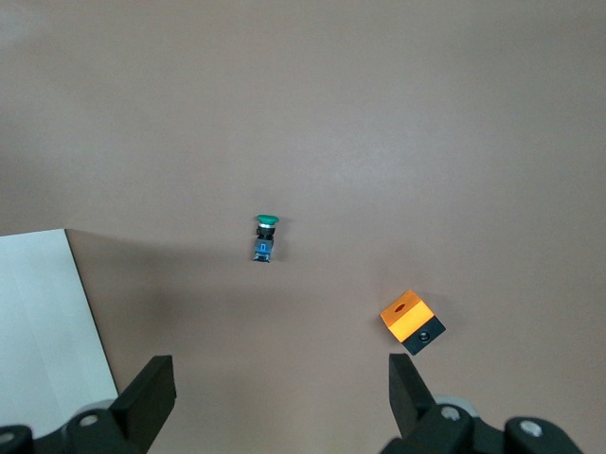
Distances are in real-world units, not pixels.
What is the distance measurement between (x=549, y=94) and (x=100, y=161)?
31.44 inches

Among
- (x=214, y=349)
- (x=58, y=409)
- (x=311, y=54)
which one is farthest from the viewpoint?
(x=214, y=349)

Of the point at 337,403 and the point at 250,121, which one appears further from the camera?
the point at 337,403

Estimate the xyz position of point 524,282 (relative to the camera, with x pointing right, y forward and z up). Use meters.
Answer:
(0.397, 0.659, -0.098)

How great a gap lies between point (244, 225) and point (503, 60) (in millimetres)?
534

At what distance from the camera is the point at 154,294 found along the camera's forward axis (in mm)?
672

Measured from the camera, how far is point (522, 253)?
65.4cm

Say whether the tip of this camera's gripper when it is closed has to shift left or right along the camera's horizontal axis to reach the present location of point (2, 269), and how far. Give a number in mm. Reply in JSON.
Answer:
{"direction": "left", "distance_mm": 409}

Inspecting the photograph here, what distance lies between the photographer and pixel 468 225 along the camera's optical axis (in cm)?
65.2

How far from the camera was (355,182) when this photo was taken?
649mm

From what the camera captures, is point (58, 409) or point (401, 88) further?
point (401, 88)

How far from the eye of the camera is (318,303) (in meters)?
0.67

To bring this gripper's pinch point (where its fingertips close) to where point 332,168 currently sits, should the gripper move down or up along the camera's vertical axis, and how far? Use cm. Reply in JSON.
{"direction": "up", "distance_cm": 16.5}

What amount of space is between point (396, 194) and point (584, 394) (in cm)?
51.6

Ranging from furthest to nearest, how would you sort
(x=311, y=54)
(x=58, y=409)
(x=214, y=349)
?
(x=214, y=349) > (x=311, y=54) > (x=58, y=409)

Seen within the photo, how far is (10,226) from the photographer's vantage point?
2.181ft

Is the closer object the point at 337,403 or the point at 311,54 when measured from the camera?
the point at 311,54

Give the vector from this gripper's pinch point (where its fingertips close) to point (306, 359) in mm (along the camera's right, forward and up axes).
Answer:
(13, 516, -185)

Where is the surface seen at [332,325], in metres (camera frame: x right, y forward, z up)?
(0.051, 0.673, -0.179)

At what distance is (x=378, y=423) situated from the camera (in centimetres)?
68.9

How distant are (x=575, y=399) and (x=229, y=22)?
0.93 m

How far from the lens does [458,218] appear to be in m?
0.65

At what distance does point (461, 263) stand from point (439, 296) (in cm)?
7.2

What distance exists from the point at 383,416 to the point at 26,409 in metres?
0.57

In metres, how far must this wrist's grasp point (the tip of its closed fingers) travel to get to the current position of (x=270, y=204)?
0.50

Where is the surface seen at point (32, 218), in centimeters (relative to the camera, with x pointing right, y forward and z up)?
(-49.8, 66.3, 1.7)

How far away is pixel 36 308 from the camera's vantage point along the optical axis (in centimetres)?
54.3
